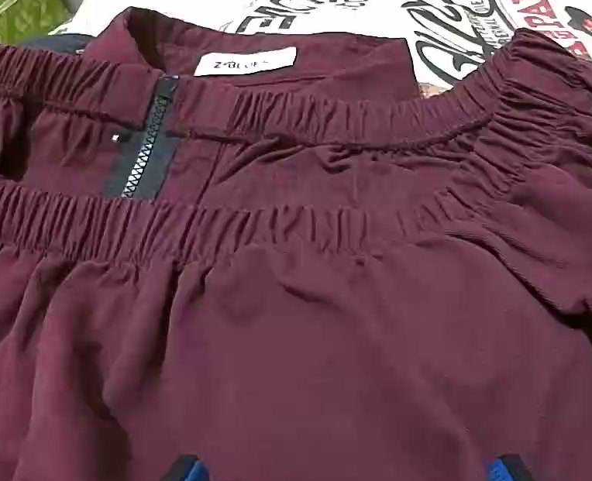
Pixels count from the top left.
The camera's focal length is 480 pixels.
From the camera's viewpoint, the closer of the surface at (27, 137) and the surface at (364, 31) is the surface at (27, 137).
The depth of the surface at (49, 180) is 21.6 centimetres.
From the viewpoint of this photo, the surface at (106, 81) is 22.9 centimetres away.
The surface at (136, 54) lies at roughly 24.4 centimetres from the camera.
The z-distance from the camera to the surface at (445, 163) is 19.4 centimetres.
